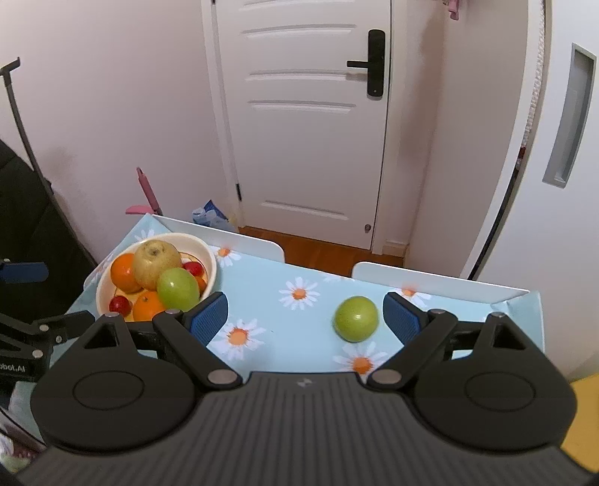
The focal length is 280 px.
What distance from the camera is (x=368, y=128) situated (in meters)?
1.088

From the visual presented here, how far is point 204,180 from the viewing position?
132.3 cm

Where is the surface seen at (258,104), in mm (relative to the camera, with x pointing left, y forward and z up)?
(206, 1179, 573)

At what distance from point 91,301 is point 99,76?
731 mm

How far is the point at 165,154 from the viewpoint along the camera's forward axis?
102.2 cm

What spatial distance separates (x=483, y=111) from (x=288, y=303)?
1.440 feet

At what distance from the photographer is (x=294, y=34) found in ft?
3.040

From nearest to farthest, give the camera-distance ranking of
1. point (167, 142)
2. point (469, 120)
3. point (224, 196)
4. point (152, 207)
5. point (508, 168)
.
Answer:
1. point (508, 168)
2. point (469, 120)
3. point (152, 207)
4. point (167, 142)
5. point (224, 196)

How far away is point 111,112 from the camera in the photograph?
711 millimetres

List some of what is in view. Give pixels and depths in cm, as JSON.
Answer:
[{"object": "loose green apple", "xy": [356, 319], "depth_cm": 29.2}, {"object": "table", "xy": [284, 276], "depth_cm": 39.8}, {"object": "wooden floor", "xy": [318, 250], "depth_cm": 152.8}, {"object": "white panelled door", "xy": [299, 131], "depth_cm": 120.0}]

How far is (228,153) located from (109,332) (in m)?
1.430

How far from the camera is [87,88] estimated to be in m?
0.584

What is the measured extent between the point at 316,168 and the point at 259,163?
30.4 cm

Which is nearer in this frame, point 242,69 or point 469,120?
point 469,120

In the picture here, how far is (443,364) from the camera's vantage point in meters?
0.057

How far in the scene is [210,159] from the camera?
1.331 metres

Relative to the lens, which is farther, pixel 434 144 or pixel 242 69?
pixel 242 69

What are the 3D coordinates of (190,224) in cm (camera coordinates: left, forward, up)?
(18.8, 44.1, 0.8)
